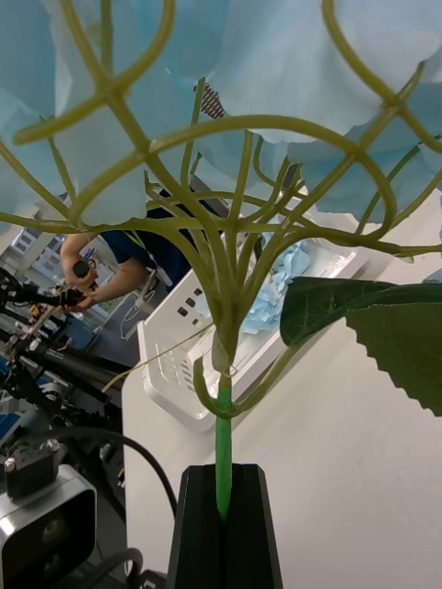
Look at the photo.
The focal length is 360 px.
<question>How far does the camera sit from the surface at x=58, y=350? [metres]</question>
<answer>roughly 1.177m</answer>
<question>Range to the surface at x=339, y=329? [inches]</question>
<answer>roughly 18.9in</answer>
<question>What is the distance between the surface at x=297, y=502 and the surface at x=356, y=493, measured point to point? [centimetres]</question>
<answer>roughly 6.6cm</answer>
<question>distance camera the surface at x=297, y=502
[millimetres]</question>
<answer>roughly 368mm</answer>
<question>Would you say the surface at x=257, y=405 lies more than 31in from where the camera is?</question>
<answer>no</answer>
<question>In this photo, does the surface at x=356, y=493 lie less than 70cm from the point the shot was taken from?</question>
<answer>yes</answer>
